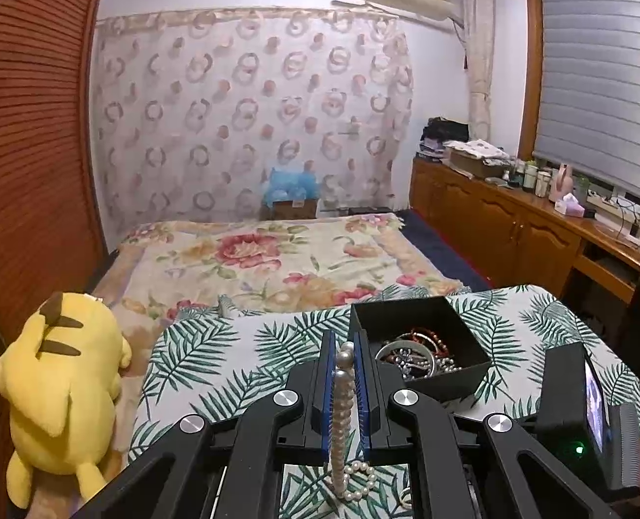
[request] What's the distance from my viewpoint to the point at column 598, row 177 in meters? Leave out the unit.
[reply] 1.14
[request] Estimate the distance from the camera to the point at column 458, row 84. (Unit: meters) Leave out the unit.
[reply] 2.00
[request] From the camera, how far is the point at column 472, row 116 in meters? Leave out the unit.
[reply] 1.87
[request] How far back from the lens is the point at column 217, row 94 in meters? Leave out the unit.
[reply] 1.70
